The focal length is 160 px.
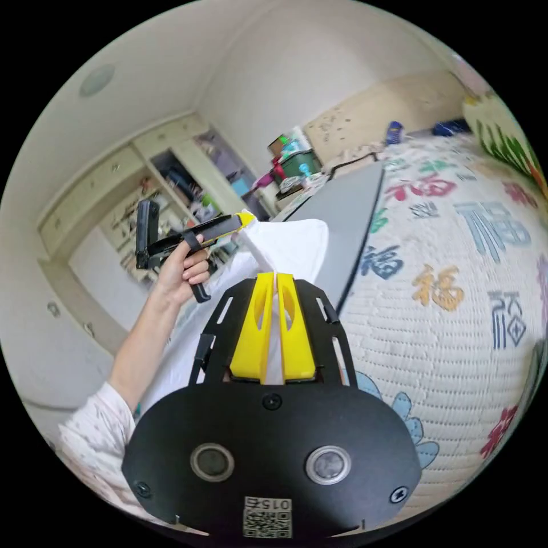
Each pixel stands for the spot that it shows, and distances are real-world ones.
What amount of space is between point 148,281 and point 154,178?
219.4 cm

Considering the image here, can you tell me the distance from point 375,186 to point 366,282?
23.10 inches

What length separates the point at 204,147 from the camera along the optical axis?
112.30 inches

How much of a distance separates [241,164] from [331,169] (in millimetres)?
2540

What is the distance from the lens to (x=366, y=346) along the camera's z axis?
0.624 feet

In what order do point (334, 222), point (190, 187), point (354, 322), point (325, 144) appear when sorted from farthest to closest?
point (190, 187) > point (325, 144) > point (334, 222) > point (354, 322)

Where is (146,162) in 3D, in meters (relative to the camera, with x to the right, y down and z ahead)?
(-2.527, -2.364, 2.156)

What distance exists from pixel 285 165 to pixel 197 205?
200.7 centimetres

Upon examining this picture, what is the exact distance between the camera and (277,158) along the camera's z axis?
2.340 metres

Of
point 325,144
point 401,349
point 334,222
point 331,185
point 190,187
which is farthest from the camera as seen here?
point 190,187

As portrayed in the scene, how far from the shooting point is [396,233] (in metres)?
0.299

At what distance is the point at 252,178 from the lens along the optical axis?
3.381m

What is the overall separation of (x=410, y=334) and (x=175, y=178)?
13.169ft

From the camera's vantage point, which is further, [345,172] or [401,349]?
[345,172]

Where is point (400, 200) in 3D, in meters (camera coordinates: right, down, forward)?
(0.406, -0.244, 0.372)

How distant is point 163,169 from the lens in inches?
100.69

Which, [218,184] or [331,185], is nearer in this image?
[331,185]

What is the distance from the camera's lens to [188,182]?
2.864 meters

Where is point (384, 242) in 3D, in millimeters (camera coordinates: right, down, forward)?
(258, -81, 307)

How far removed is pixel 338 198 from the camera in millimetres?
743

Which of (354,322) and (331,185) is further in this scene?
(331,185)

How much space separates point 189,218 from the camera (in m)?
2.888

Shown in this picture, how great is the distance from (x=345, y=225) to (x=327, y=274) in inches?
8.99
